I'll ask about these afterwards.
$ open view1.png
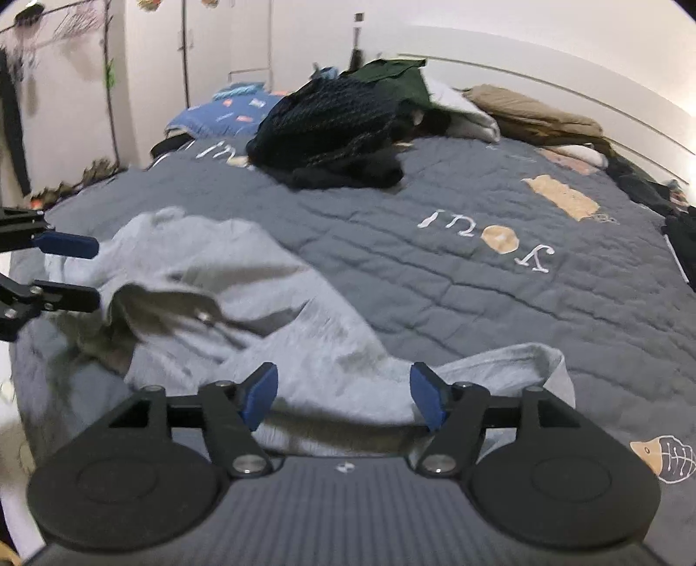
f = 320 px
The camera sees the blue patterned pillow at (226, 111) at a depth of 93 centimeters.
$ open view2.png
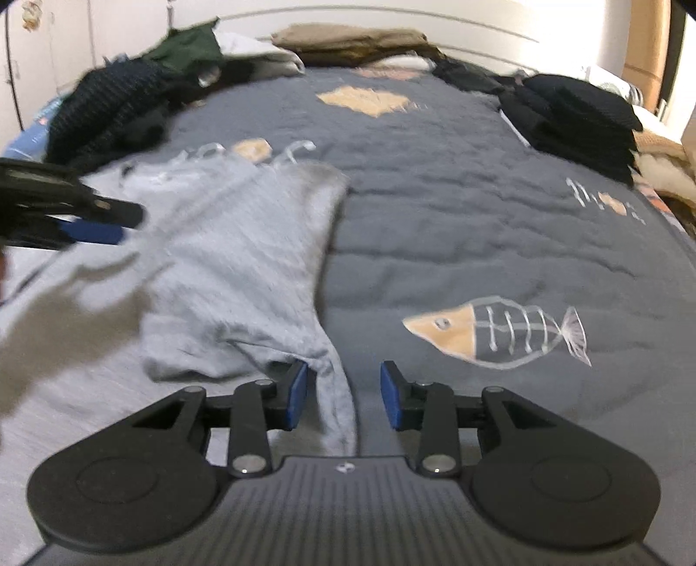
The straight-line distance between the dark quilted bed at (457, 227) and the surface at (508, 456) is 25 centimeters.
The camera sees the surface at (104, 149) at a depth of 41 centimeters.
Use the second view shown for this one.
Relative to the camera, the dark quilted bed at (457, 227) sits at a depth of 28 centimeters.
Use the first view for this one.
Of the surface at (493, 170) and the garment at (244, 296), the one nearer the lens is the garment at (244, 296).
